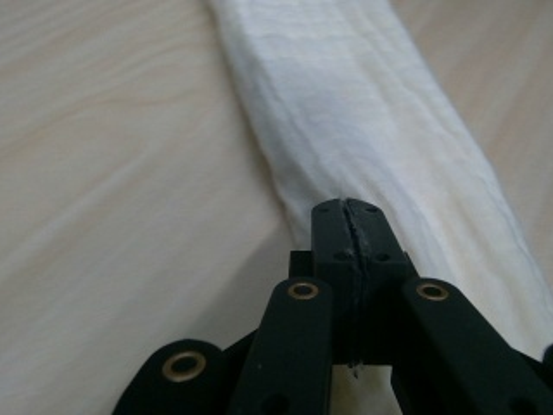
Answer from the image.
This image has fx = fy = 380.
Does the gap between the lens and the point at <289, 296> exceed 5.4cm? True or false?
true

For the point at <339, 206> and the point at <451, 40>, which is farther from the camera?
the point at <451, 40>

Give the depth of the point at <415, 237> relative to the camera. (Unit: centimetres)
Roughly 9.8cm from the viewpoint.

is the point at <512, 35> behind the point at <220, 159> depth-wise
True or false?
true

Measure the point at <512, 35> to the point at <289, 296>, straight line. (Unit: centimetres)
Just about 18.9cm.

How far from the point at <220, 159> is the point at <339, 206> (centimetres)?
That's roughly 5.2cm.

